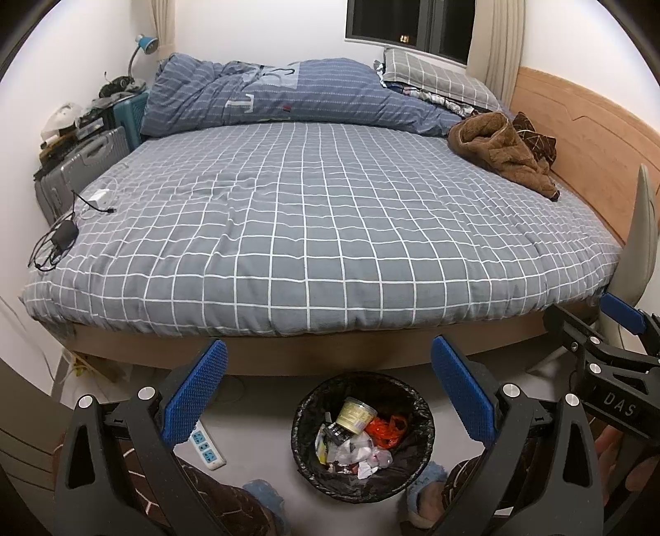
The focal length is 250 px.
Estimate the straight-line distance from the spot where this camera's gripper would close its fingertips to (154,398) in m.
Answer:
0.090

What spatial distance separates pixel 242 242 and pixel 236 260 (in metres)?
0.035

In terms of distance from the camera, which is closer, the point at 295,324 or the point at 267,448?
the point at 295,324

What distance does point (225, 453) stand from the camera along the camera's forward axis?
0.538m

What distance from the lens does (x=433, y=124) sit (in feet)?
3.120

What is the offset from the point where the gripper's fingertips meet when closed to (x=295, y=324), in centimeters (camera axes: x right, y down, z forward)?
(-4.0, 3.3, 18.5)

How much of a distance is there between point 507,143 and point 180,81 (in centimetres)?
132.9

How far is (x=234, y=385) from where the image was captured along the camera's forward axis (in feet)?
2.278

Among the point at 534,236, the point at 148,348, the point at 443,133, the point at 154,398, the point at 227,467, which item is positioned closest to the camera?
the point at 154,398

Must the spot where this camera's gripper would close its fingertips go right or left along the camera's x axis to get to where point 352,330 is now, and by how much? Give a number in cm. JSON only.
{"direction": "right", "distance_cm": 3.5}

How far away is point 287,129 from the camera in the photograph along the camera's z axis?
2.864ft

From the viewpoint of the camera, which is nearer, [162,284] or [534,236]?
[162,284]

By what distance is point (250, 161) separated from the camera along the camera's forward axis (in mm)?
603

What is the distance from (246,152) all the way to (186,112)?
51.2 cm

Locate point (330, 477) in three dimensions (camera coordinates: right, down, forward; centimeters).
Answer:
(0.7, 42.3, 39.2)

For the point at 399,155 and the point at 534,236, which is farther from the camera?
the point at 399,155

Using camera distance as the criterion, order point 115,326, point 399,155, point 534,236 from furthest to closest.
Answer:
point 399,155, point 534,236, point 115,326

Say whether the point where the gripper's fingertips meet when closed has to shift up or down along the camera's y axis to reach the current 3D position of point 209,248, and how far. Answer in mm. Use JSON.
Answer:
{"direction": "up", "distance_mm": 68}

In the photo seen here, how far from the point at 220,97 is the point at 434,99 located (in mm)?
972

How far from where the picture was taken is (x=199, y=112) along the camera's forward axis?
0.835 metres

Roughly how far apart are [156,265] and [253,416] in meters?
0.535

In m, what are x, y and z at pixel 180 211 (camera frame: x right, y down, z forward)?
(-0.277, -0.112, 0.410)

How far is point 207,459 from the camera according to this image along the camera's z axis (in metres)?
0.496

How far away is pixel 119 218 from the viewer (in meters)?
0.387

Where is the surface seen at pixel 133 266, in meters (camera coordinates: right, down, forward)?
(-0.301, -0.007, 0.310)

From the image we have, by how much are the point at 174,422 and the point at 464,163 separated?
38.35 inches

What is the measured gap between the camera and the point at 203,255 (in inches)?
13.32
